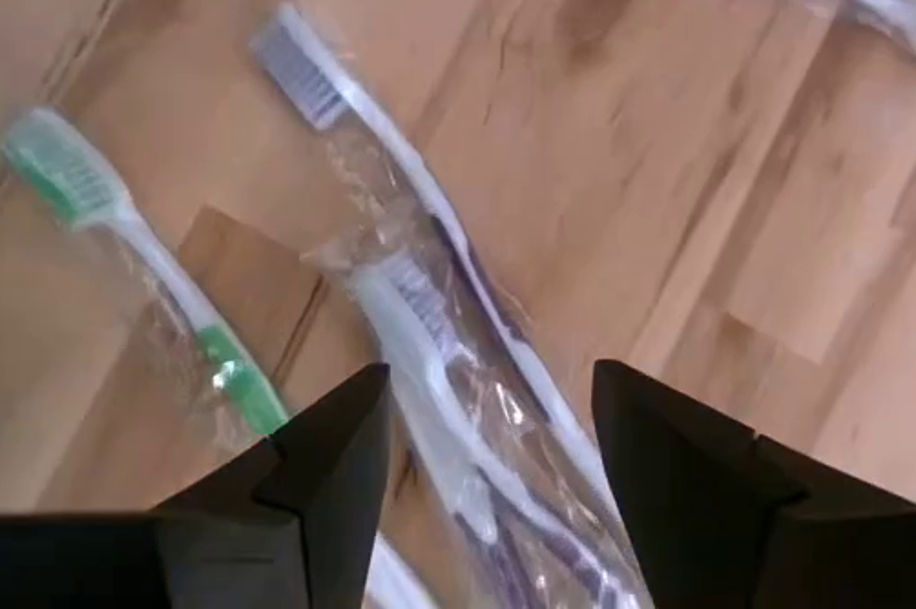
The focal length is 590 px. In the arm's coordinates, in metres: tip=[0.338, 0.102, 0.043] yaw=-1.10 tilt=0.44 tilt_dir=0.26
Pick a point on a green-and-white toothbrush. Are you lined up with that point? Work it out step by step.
Green-and-white toothbrush: at (66, 170)
Going straight down, the gripper lands at: (466, 364)
Offset right in the image ≈ -0.101 m
Offset up in the image ≈ 0.049 m
Image right, in the arm's axes = (cos(yaw), sin(yaw)) = (cos(-1.10), sin(-1.10)) = (0.454, -0.891)
Image up, in the arm's axes = (-sin(yaw), cos(yaw)) = (0.891, 0.454)
Move = offset right · image right + offset up · image up = -0.101 · (0.454, -0.891) + 0.049 · (0.891, 0.454) = (-0.002, 0.112) m
New position = tip + move = (0.338, 0.102) + (-0.002, 0.112) = (0.336, 0.214) m
Distance to move = √((-0.002)² + 0.112²) = 0.112 m
Lined up (within 0.02 m)? 0.112 ≥ 0.02, so no
